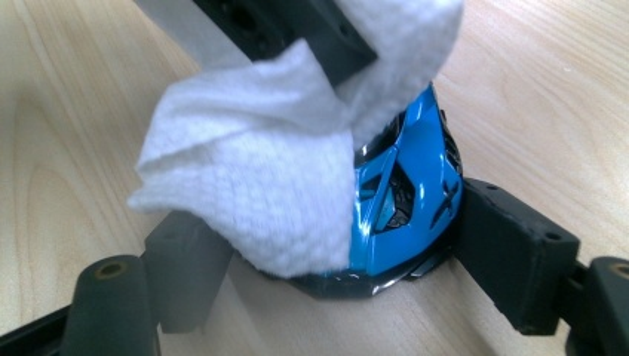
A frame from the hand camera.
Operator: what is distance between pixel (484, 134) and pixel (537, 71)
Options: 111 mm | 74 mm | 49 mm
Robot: 49 mm
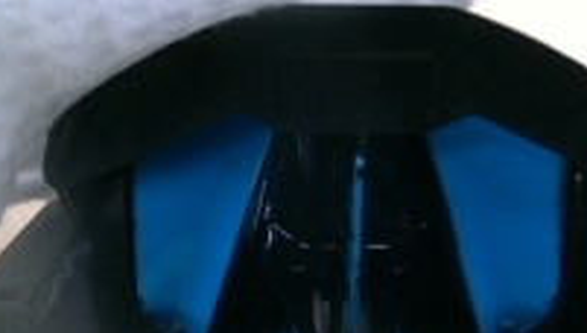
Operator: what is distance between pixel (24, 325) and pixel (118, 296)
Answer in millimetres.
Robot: 15 mm.
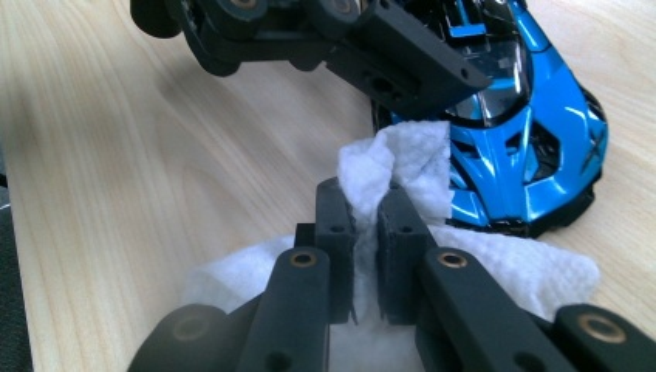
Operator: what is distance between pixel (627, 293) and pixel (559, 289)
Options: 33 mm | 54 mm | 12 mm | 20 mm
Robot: 33 mm
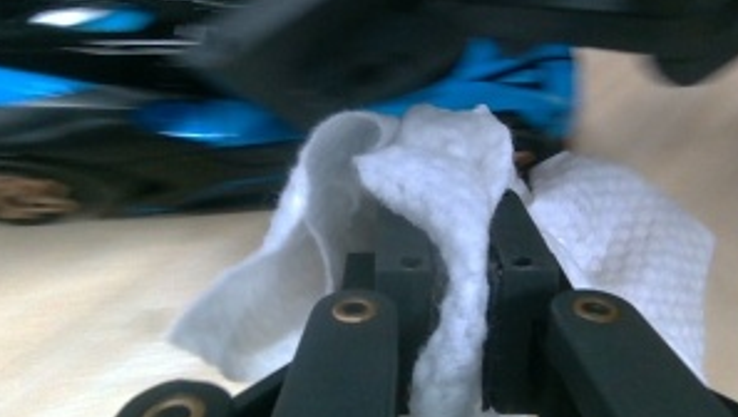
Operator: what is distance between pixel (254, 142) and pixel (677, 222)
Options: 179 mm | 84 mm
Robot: 84 mm
